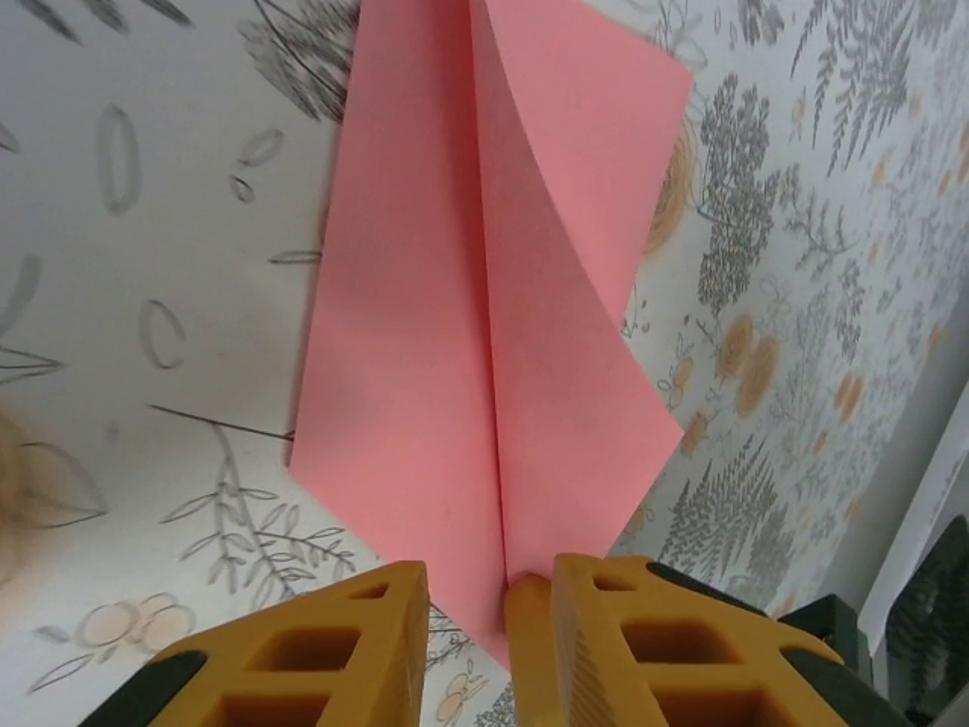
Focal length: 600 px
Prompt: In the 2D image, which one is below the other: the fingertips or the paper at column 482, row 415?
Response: the fingertips

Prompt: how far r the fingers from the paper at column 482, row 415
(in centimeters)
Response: 5.5 cm

